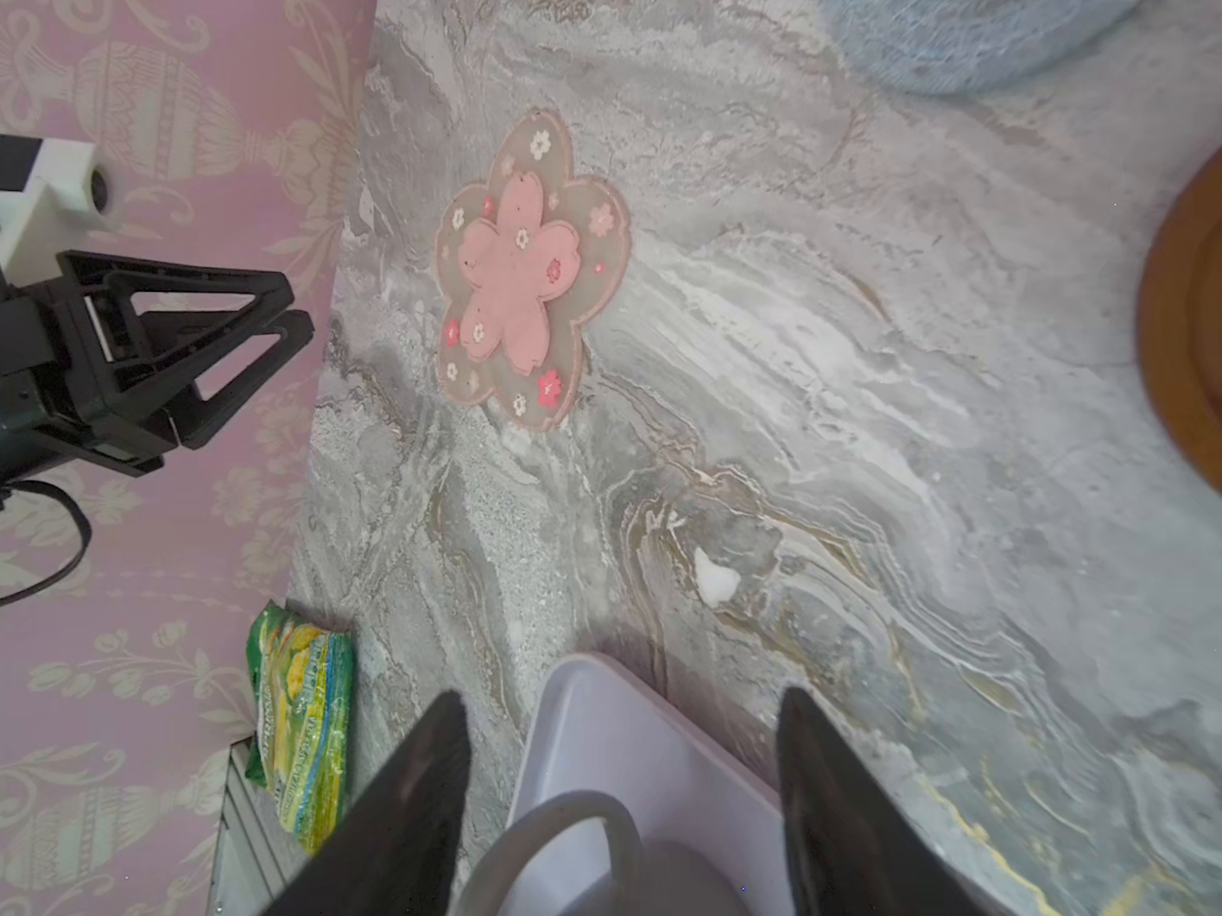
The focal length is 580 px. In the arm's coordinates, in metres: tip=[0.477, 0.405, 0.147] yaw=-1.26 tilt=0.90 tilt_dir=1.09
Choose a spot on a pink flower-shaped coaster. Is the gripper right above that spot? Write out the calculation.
Pink flower-shaped coaster: at (535, 229)
Going straight down, the gripper lands at: (869, 595)
Error right in the picture ~ -0.155 m
Error up in the picture ~ 0.154 m
Picture right, in the arm's axes = (cos(yaw), sin(yaw)) = (cos(-1.26), sin(-1.26)) = (0.306, -0.952)
Picture up, in the arm's axes = (-sin(yaw), cos(yaw)) = (0.952, 0.306)
Move = error right * picture right + error up * picture up = -0.155 * (0.306, -0.952) + 0.154 * (0.952, 0.306) = (0.099, 0.195) m
New position = tip + move = (0.477, 0.405) + (0.099, 0.195) = (0.576, 0.600) m
Distance to move = sqrt(0.099**2 + 0.195**2) = 0.219 m
Lined up (within 0.02 m)? 0.219 >= 0.02, so no
